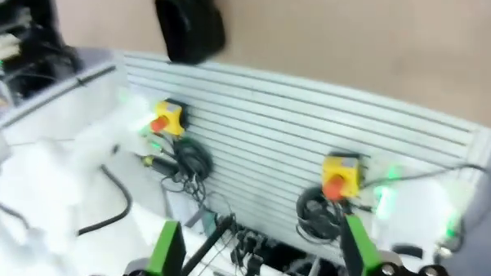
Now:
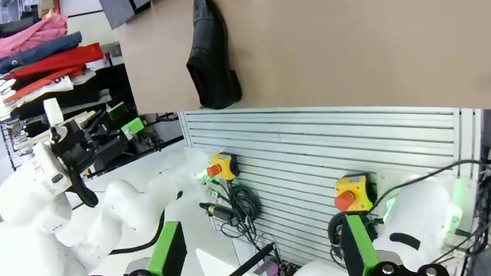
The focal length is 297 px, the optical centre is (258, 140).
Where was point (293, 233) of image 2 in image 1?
[250, 197]
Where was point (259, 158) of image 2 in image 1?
[218, 114]
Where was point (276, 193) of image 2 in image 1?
[234, 155]
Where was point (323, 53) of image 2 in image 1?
[369, 22]
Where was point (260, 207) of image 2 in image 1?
[212, 166]
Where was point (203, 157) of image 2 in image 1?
[142, 103]
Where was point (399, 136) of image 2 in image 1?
[408, 125]
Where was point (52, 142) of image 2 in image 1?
out of view
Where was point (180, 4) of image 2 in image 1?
out of view
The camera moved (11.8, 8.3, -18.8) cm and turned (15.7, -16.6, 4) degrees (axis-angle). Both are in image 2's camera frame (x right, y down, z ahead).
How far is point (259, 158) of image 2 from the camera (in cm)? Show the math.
In image 1: (218, 114)
Lens distortion: small
With the camera's turn undone = (218, 114) rotated by (-15.7, 16.6, -4) degrees = (306, 197)
Shift in x = 306 − 259 = 47 px
Pixels from centre = 306 − 258 = 48 px
Depth = (focal length × move right − pixels from centre × move ahead) / shift = (297 × 11.8 − 48 × (-18.8)) / 47 = (3504.6 − (-902.4)) / 47 = 4407 / 47 = 93.8 cm
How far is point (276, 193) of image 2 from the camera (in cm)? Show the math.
In image 1: (234, 155)
Lens distortion: small
With the camera's turn undone = (234, 155) rotated by (-15.7, 16.6, -4) degrees = (327, 240)
Shift in x = 327 − 276 = 51 px
Pixels from centre = 327 − 258 = 69 px
Depth = (focal length × move right − pixels from centre × move ahead) / shift = (297 × 11.8 − 69 × (-18.8)) / 51 = (3504.6 − (-1297.2)) / 51 = 4801.8 / 51 = 94.2 cm
